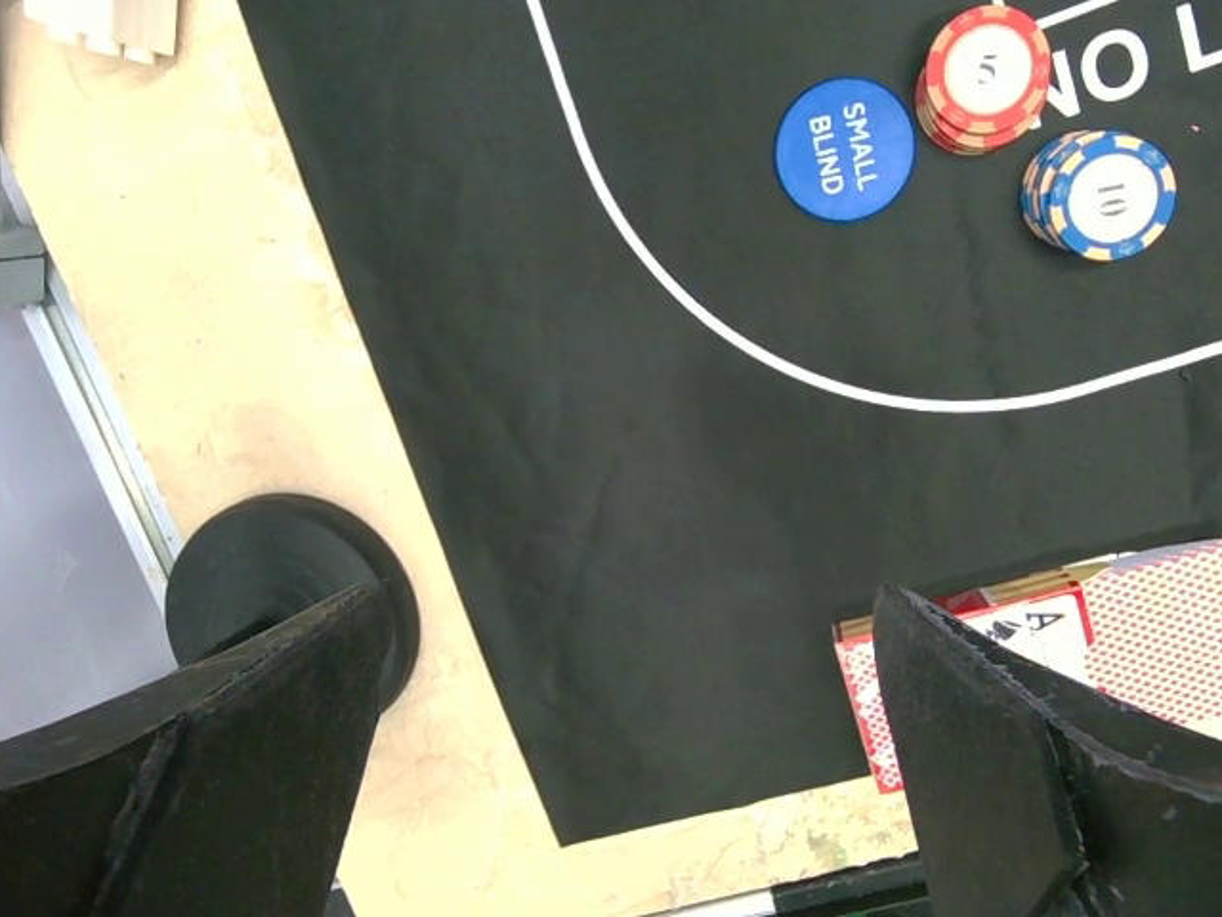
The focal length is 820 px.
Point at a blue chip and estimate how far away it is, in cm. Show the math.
Position in the image: (844, 138)
Edges: (845, 79), (845, 220)
Span in the image = 220 - 79 = 141 px
Real span ≈ 4.8 cm
Distance from the camera = focal length * real span / span in the image = 820 * 4.8 / 141 = 27.9 cm
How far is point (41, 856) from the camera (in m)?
0.063
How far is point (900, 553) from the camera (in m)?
0.319
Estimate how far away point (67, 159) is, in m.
0.329
